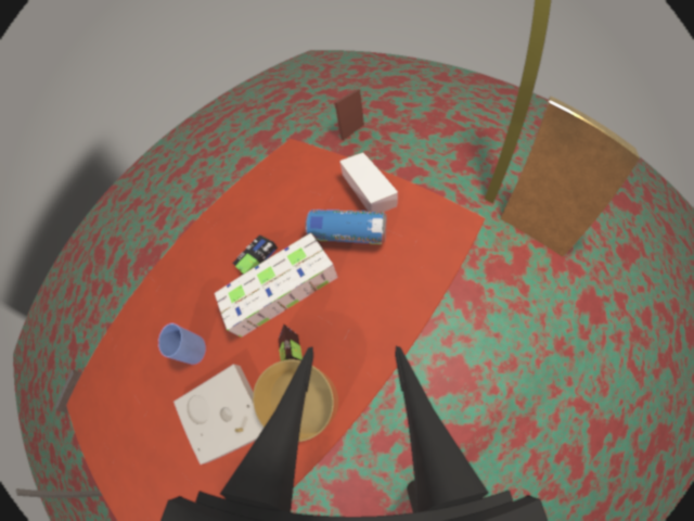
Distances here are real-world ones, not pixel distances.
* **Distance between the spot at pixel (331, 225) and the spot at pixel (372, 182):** 125 mm
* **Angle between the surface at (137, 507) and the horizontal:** 0°
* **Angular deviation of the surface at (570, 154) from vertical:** 0°
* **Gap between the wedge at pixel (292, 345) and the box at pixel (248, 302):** 36 mm
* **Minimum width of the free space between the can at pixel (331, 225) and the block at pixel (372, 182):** 18 mm
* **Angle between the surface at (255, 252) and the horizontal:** 18°
